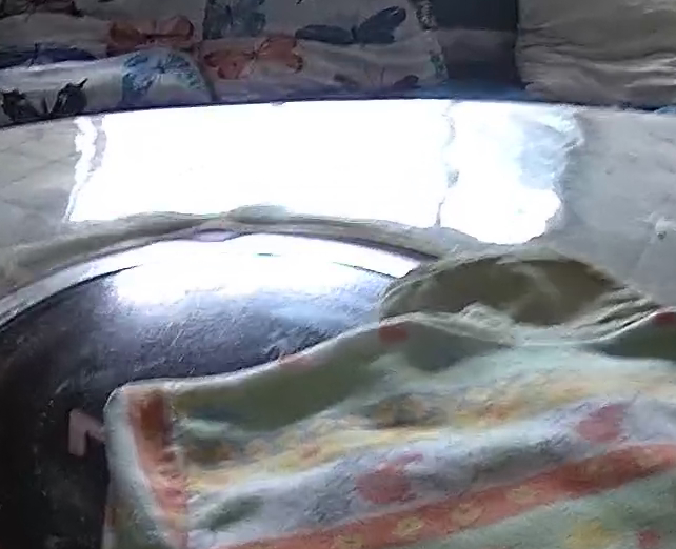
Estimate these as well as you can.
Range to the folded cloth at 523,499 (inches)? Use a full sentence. The folded cloth at 523,499 is at a depth of 7.9 in.
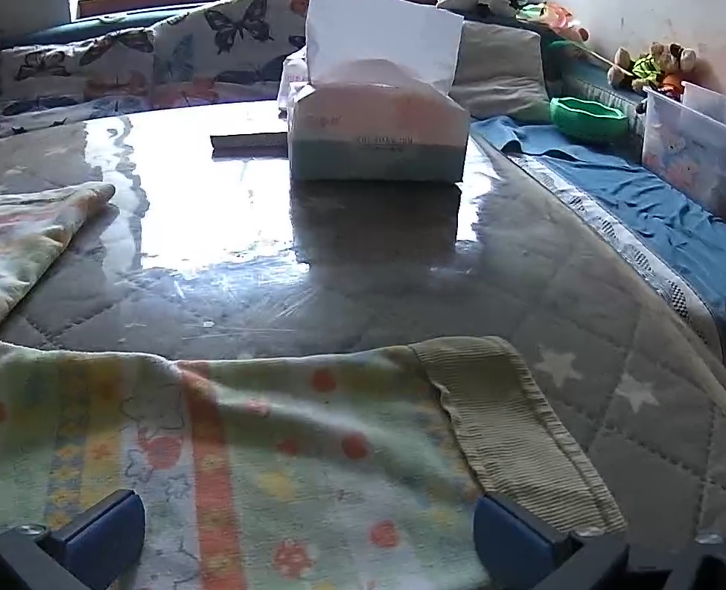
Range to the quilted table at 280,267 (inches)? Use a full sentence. The quilted table at 280,267 is at a depth of 11.0 in.
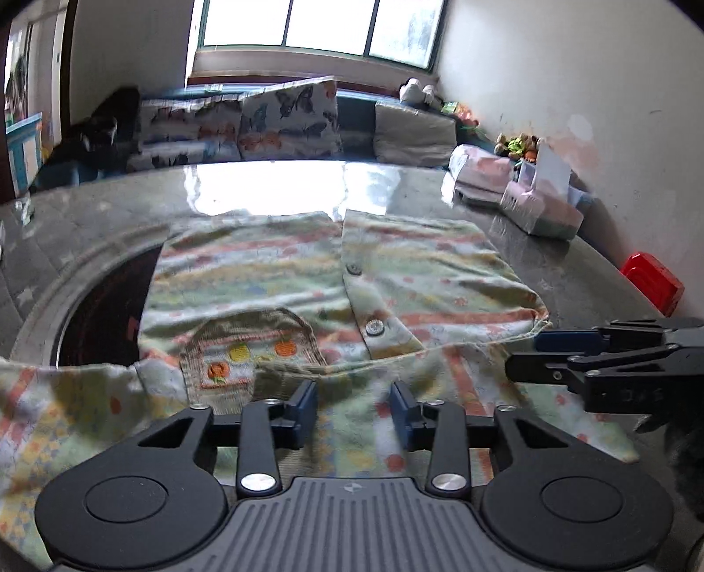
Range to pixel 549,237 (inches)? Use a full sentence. Pixel 549,237 is at a depth of 17.7 in.
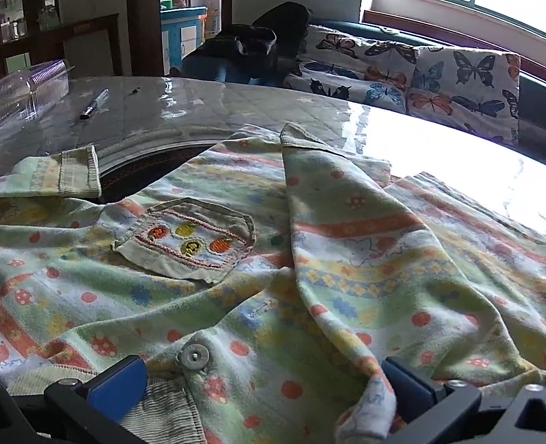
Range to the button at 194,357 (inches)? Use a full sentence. The button at 194,357 is at a depth of 5.8 in.
